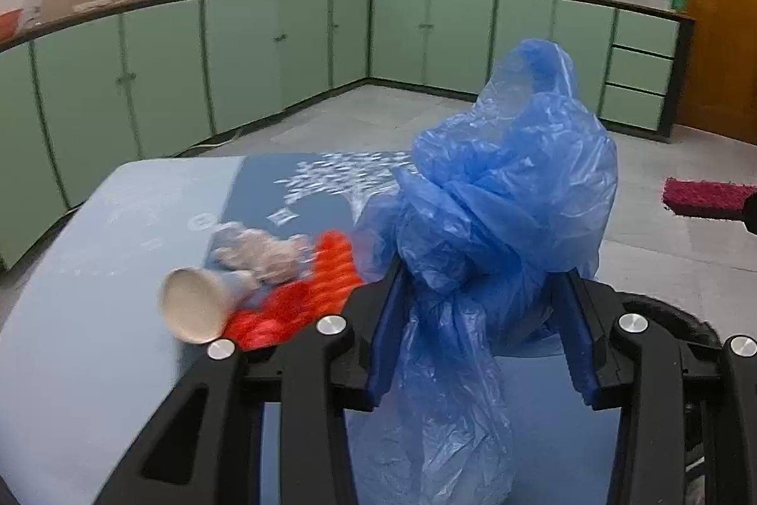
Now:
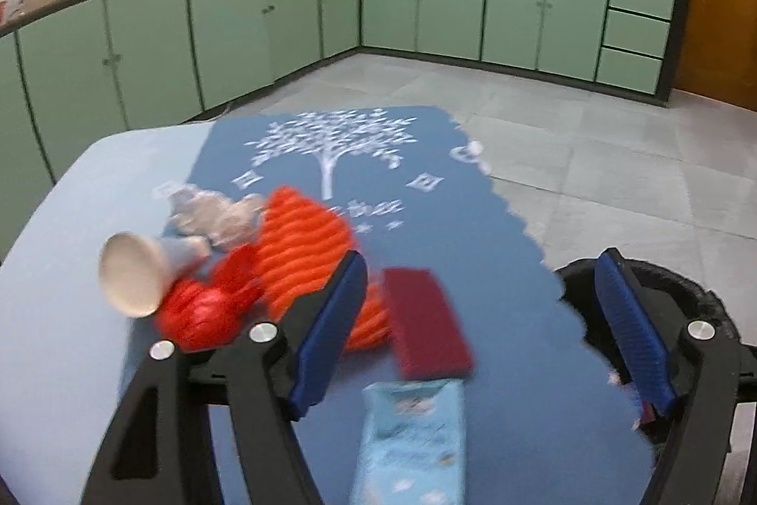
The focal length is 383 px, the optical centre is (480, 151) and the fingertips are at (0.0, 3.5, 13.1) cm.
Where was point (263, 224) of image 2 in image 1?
[314, 263]
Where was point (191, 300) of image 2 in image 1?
[250, 329]
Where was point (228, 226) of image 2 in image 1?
[274, 262]
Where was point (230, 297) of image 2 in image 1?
[285, 327]
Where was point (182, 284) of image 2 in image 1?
[240, 314]
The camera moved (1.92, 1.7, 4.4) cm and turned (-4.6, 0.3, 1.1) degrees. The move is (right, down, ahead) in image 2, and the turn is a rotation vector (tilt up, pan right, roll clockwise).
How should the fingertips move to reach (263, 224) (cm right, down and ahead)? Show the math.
Same point in image 1: (314, 263)
Lens distortion: too large to triangulate
Depth ≈ 21.4 cm
Right of the camera ≈ -13.9 cm
Down from the camera ≈ 4.7 cm
Offset = (right, down, depth) - fingertips = (-13.9, 4.7, 21.4) - (0.0, 3.5, 13.1) = (-13.9, 1.2, 8.3) cm
Between the fingers? no
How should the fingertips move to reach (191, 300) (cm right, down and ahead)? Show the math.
Same point in image 1: (250, 329)
Lens distortion: too large to triangulate
Depth ≈ 16.6 cm
Right of the camera ≈ -17.2 cm
Down from the camera ≈ 8.9 cm
Offset = (right, down, depth) - fingertips = (-17.2, 8.9, 16.6) - (0.0, 3.5, 13.1) = (-17.2, 5.4, 3.5) cm
Between the fingers? no
